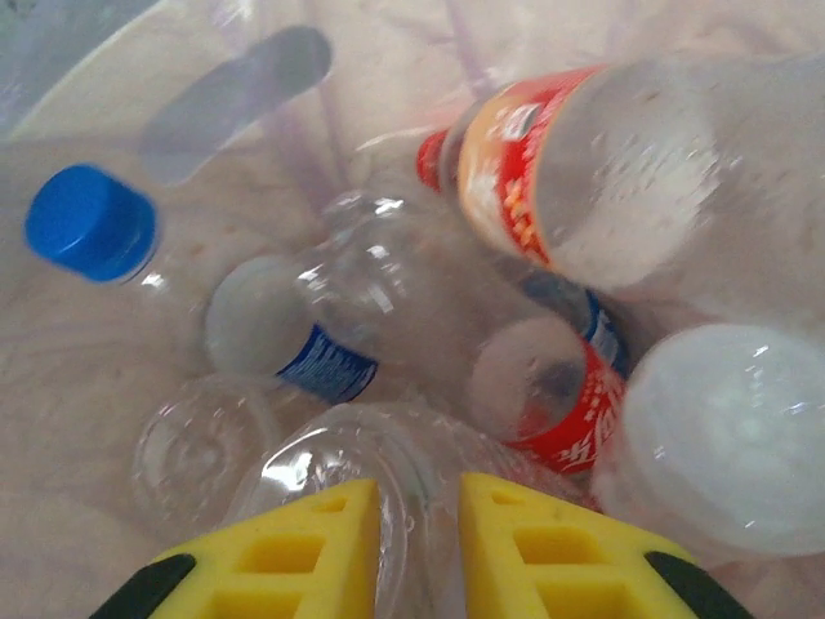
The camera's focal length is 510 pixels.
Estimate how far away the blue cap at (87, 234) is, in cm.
14.5
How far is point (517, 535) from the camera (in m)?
0.069
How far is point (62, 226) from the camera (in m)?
0.137
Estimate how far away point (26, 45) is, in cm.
16.3
